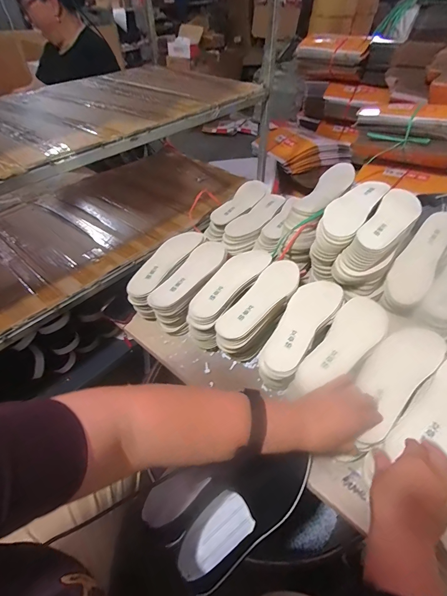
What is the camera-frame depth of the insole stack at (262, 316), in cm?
67.1
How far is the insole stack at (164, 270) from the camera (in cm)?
78.3
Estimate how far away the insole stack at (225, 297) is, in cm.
70.8
